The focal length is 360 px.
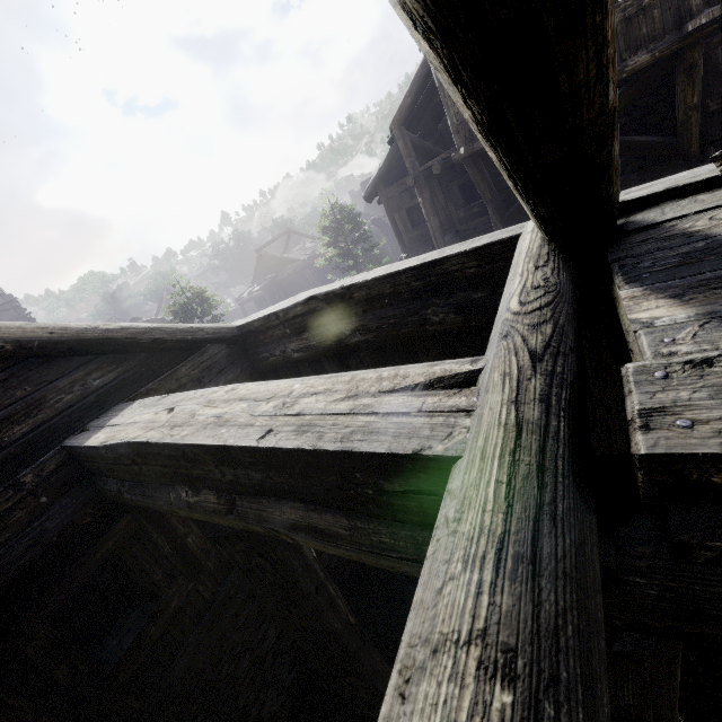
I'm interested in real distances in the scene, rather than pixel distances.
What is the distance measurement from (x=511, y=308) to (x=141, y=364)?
426 centimetres

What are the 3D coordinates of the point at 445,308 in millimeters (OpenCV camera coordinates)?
(834, -521, 3584)

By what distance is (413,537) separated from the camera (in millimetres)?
1485

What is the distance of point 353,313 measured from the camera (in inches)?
164

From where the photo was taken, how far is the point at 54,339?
3.59 metres

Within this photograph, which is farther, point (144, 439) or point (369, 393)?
point (144, 439)

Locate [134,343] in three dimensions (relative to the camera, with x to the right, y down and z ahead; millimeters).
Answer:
(-2619, -202, 4180)

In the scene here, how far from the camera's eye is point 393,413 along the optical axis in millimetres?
1510

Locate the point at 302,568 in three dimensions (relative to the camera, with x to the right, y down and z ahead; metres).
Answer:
(-0.49, 1.73, 3.01)

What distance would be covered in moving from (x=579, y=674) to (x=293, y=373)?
16.4 feet

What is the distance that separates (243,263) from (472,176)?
56052mm

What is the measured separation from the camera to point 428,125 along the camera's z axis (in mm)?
15188

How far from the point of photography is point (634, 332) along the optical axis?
1.45 meters

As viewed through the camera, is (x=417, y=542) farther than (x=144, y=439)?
No

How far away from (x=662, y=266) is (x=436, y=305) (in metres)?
1.99

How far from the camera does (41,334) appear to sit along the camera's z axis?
11.6 feet

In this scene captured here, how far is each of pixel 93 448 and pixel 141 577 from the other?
2.15 metres

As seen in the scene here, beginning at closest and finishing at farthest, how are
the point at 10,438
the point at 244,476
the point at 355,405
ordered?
the point at 355,405 → the point at 244,476 → the point at 10,438

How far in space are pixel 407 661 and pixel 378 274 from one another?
11.3 feet

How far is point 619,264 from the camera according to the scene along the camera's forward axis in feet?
6.59

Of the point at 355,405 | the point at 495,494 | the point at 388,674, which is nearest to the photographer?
the point at 495,494

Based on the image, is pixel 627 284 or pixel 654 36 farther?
pixel 654 36

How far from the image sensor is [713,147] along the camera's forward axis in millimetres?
9117
